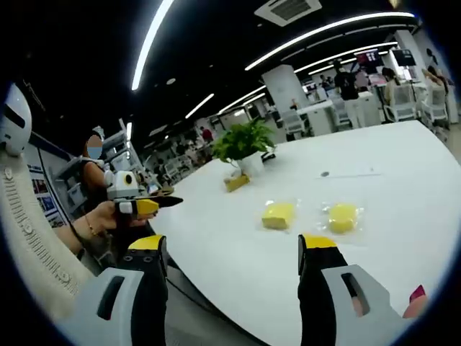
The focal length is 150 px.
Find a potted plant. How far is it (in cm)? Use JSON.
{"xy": [240, 145], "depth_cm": 76.3}
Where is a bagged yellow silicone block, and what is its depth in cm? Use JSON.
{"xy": [279, 214], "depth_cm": 42.9}
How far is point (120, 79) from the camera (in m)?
1.906
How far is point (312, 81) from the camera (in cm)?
492.2
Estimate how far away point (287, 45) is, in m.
2.806
